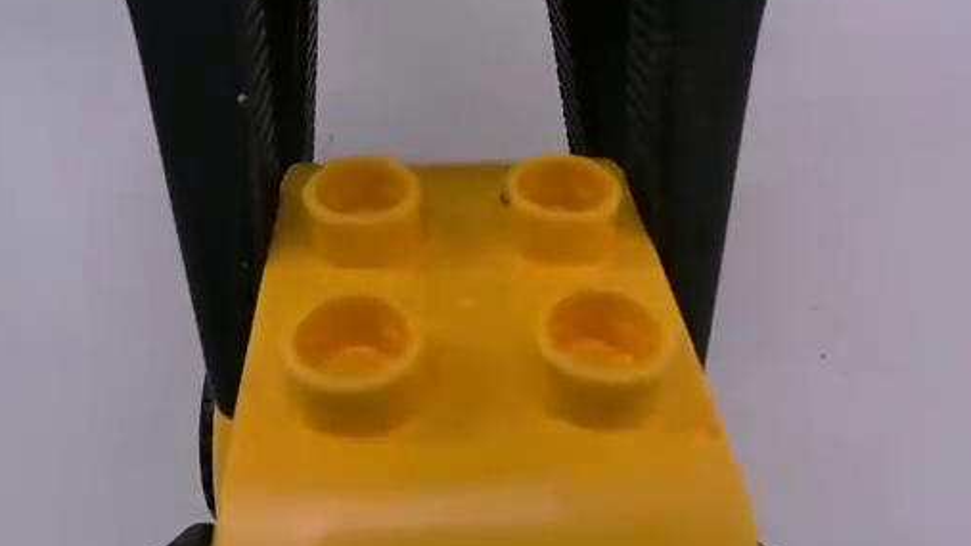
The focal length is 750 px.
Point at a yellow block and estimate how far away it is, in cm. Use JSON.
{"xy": [485, 533], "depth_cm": 5.2}
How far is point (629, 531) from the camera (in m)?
0.053
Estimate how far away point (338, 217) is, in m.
0.071
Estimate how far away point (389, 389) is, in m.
0.056
